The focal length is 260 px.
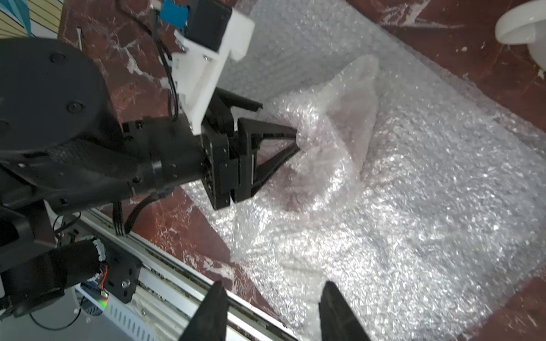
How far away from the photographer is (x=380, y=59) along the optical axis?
280 millimetres

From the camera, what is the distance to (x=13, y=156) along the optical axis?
10.9cm

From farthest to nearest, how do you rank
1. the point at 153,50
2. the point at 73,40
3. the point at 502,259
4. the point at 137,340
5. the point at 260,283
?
the point at 73,40 → the point at 137,340 → the point at 153,50 → the point at 260,283 → the point at 502,259

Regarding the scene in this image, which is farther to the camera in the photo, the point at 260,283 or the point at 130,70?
the point at 130,70

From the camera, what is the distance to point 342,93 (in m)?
0.217

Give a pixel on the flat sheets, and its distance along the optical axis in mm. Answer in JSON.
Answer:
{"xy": [449, 199], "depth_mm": 268}

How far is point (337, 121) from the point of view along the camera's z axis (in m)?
0.219

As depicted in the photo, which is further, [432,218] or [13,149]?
[432,218]

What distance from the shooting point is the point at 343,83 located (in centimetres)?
21.4

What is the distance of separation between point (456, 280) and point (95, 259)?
50.9cm

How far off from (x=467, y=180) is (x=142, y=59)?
18.62 inches

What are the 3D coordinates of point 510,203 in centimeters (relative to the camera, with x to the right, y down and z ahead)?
(22.4, 2.8, 25.0)

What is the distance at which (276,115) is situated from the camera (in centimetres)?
23.3

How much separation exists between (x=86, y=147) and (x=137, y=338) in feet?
1.424

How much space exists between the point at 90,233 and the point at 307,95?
0.463 m

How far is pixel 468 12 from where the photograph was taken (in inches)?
9.86

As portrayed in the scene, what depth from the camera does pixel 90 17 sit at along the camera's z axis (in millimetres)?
458

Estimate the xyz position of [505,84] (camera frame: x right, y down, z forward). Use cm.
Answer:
(22.3, -7.8, 24.5)
